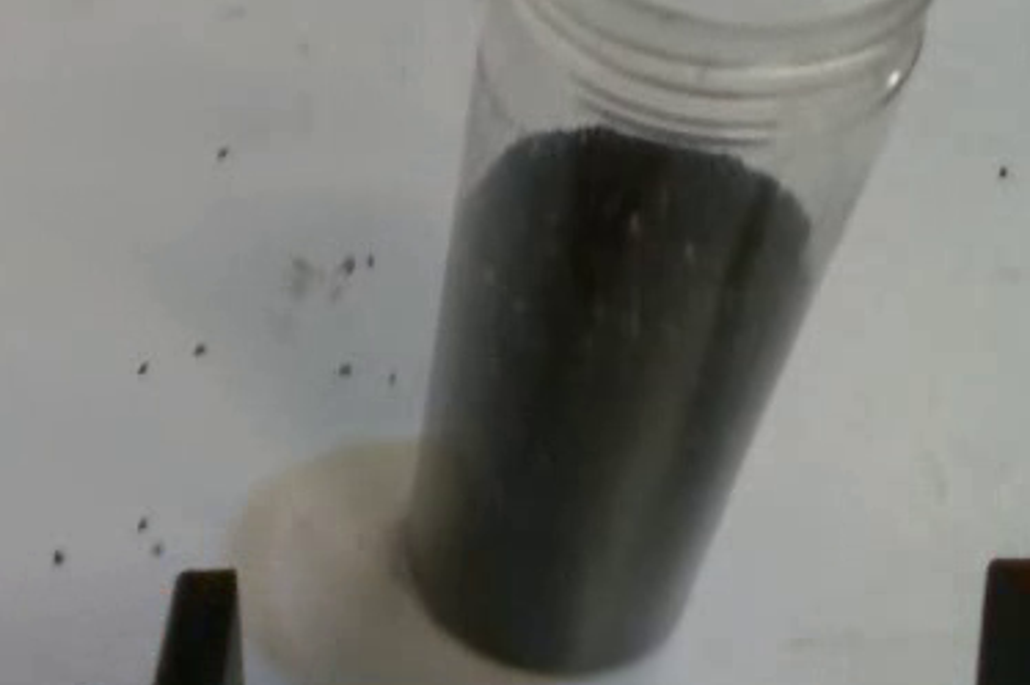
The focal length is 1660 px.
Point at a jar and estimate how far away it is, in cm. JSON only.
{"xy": [651, 251], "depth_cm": 25.0}
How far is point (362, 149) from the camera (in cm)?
46.1
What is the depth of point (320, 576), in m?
0.38
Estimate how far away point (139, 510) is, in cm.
38.6
